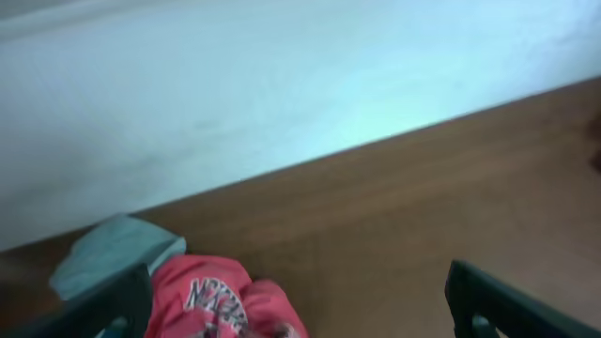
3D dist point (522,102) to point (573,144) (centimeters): 12.4
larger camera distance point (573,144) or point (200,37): point (573,144)
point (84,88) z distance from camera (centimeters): 37.7
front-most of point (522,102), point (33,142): point (33,142)
